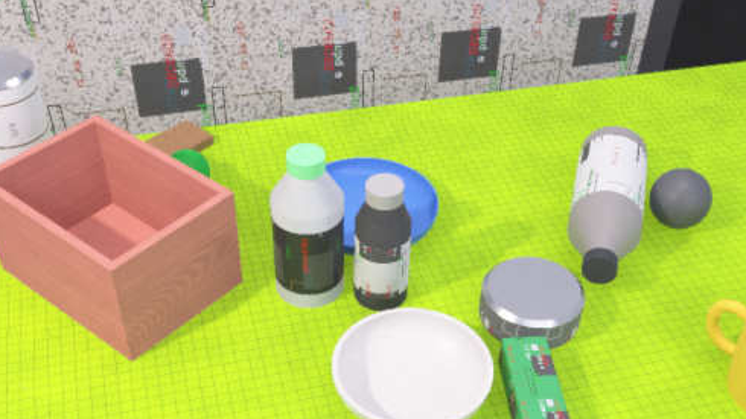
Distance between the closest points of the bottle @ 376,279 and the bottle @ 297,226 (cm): 0.9 centimeters
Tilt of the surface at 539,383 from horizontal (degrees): 0°
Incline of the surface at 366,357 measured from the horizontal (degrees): 35°
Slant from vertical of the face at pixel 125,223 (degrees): 89°
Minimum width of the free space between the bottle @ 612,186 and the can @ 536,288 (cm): 1.0 centimeters
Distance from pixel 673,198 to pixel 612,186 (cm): 6.7 centimeters
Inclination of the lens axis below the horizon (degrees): 38°
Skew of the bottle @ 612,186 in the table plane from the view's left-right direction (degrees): 75°
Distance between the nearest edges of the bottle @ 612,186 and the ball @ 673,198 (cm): 0.6 centimeters
